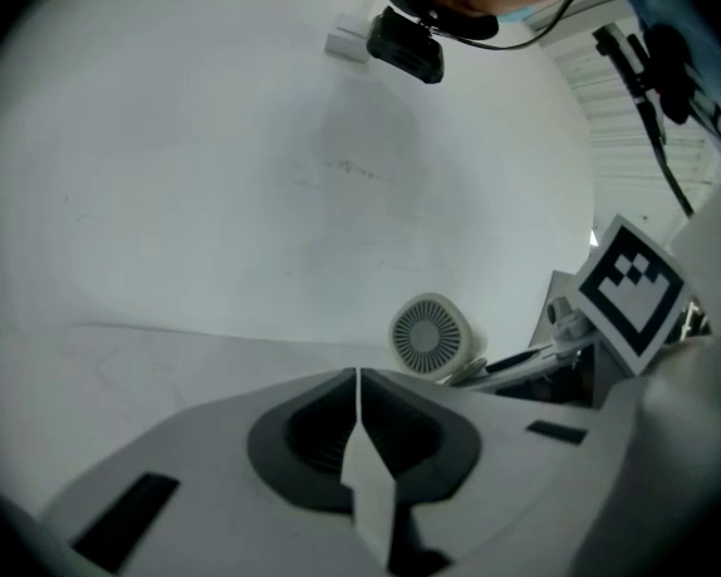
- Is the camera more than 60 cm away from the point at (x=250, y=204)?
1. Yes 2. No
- 2.
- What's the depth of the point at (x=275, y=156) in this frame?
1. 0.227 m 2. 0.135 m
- 1.
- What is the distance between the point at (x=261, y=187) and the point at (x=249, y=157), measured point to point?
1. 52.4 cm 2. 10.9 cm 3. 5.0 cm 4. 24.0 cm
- 3.
